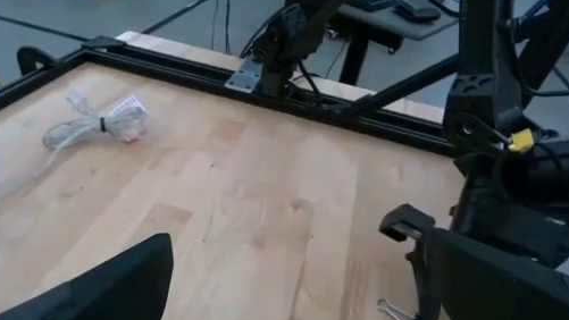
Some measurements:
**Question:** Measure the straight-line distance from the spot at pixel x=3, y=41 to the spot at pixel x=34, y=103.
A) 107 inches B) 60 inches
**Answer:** A)

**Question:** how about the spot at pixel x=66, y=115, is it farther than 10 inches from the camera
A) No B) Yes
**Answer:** B)

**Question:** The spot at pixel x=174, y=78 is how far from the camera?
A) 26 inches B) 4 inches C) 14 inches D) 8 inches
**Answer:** A)

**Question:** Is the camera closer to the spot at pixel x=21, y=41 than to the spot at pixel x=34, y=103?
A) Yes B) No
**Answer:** B)

